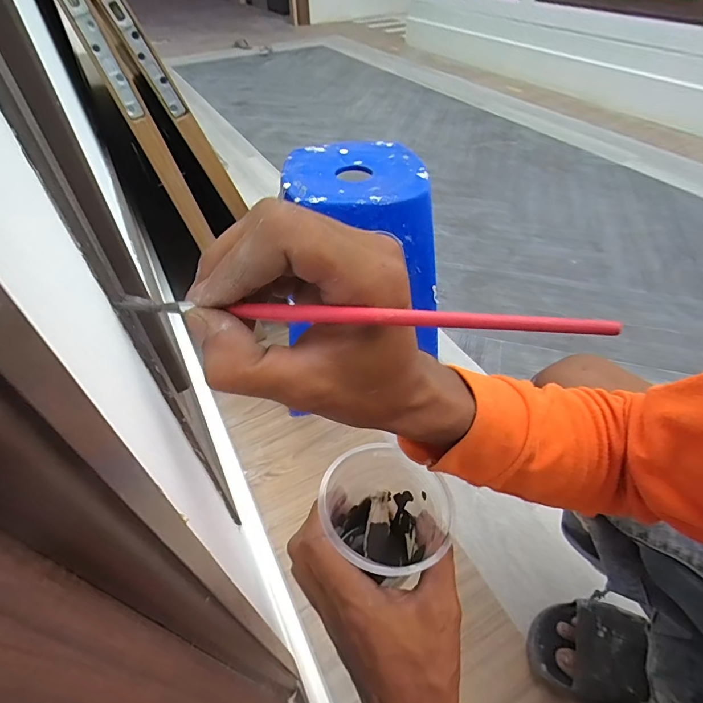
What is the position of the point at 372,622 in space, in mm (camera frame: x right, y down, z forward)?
(13, 167, 253)

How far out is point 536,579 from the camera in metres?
0.703

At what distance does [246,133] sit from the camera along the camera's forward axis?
7.836 feet

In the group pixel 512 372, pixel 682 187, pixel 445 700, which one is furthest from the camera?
pixel 682 187

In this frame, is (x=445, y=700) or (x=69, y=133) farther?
(x=445, y=700)

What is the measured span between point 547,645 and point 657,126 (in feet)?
8.406

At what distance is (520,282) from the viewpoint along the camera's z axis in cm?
128.2

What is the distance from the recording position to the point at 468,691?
2.000 feet

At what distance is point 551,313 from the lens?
46.88 inches

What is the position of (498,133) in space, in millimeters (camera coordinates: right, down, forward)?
(824, -1224, 2310)

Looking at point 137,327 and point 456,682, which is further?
point 456,682

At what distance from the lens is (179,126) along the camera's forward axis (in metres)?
0.753

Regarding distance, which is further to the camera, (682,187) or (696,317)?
(682,187)

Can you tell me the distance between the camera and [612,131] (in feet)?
7.145

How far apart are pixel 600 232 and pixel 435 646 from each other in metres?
1.551

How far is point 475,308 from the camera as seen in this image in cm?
123.3

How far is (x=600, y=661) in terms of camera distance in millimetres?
571

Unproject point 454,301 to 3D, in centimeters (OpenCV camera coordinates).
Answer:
(30.3, -14.8, 121.1)

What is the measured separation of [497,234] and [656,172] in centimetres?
93.5

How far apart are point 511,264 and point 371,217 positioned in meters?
0.857

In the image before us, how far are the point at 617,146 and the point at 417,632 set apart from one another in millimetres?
2487

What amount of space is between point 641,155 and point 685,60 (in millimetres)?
552

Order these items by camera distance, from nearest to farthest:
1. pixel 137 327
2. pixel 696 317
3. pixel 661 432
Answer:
pixel 137 327 → pixel 661 432 → pixel 696 317
